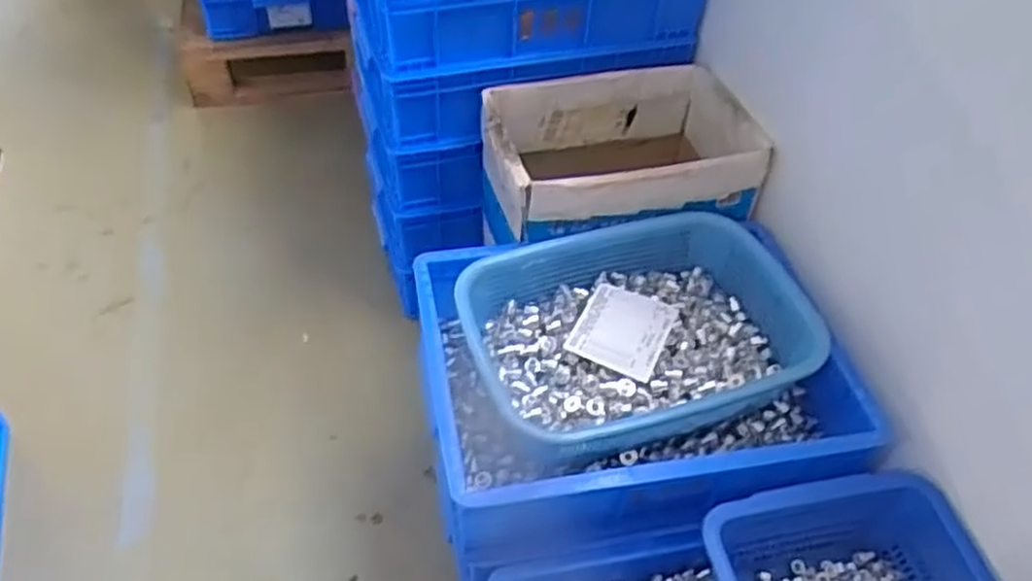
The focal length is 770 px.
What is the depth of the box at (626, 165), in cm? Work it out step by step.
Endpoints: (483, 170), (772, 139)
True span ≈ 35.6 cm
Span in the image = √((772 - 483)² + (170 - 139)²) = 291 px
Depth = focal length × true span / span in the image = 770 × 35.6 / 291 = 94.2 cm
